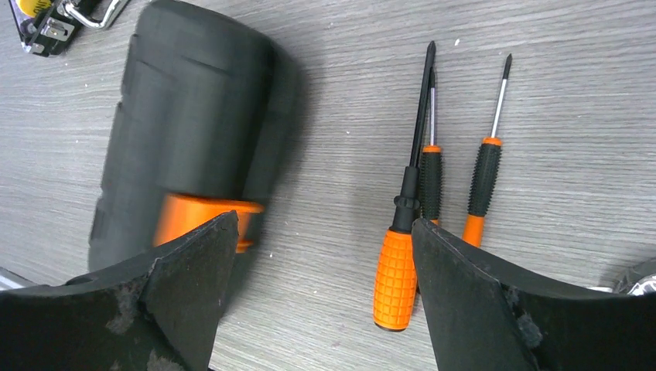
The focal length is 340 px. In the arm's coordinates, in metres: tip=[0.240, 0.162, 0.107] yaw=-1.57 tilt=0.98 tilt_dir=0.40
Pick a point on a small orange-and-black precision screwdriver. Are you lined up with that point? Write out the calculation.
Small orange-and-black precision screwdriver: pixel (483, 178)
Where the gripper would land if it went straight down: (393, 210)
Offset right in the picture: about 0.058 m
Offset up in the picture: about 0.022 m
Picture right, in the arm's axes = (cos(yaw), sin(yaw)) = (cos(-1.57), sin(-1.57)) = (0.001, -1.000)
Picture up, in the arm's axes = (-sin(yaw), cos(yaw)) = (1.000, 0.001)
Move = offset right * picture right + offset up * picture up = 0.058 * (0.001, -1.000) + 0.022 * (1.000, 0.001) = (0.022, -0.058) m
New position = tip + move = (0.240, 0.162) + (0.022, -0.058) = (0.262, 0.104) m
Distance to move = sqrt(0.022^2 + (-0.058)^2) = 0.062 m
Lined up (within 0.02 m)? 0.062 >= 0.02, so no
